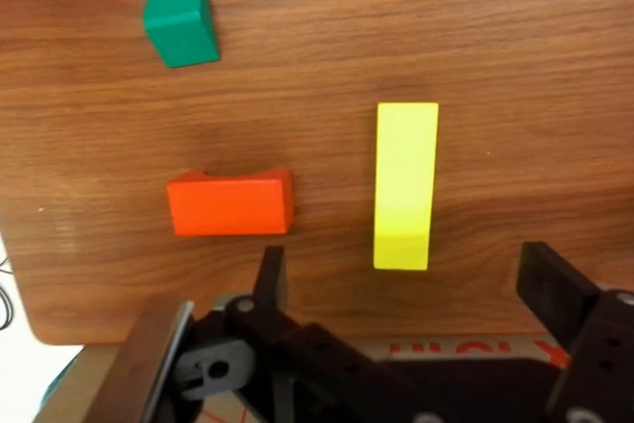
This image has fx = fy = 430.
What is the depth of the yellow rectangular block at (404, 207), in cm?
23.3
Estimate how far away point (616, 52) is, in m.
0.217
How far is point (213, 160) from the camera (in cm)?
25.3
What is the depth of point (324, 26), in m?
0.226
